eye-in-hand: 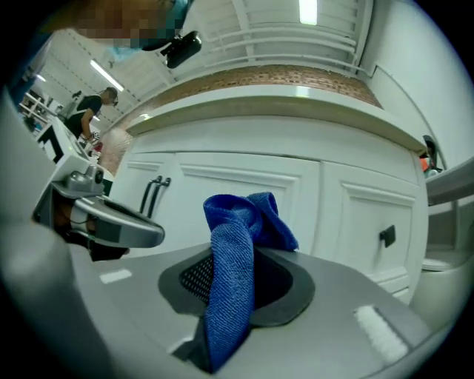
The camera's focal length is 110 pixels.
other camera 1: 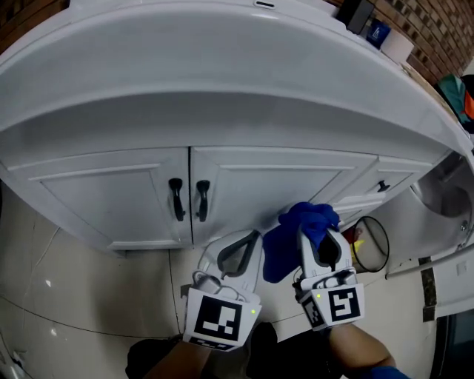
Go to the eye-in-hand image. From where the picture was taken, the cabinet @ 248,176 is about 18 cm away.
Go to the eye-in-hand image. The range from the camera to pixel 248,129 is 20 cm.
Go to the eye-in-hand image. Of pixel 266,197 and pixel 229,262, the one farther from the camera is pixel 266,197.
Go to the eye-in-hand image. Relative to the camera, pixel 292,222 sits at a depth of 14 cm.
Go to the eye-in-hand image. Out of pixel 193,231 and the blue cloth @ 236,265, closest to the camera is the blue cloth @ 236,265.
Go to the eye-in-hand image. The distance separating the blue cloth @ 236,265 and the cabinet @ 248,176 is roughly 13 cm.
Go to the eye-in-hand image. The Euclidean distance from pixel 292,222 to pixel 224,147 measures 17 cm.
